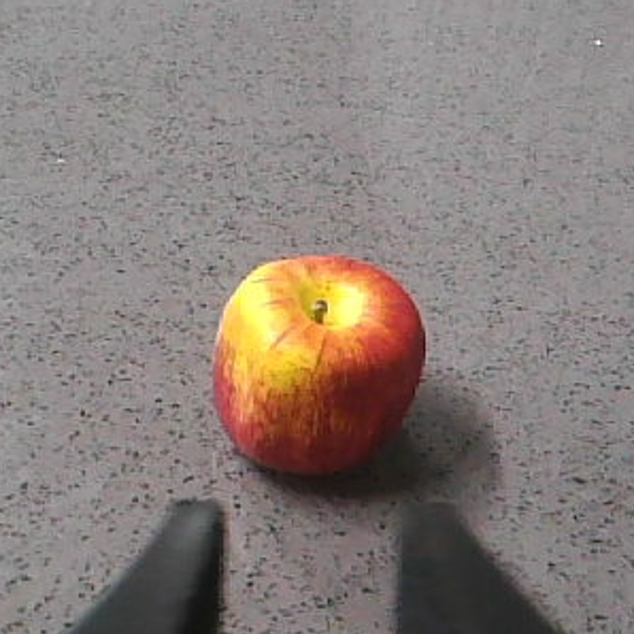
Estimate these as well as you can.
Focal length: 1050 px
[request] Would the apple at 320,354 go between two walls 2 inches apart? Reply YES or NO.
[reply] NO.
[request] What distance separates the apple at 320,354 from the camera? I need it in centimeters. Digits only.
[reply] 32
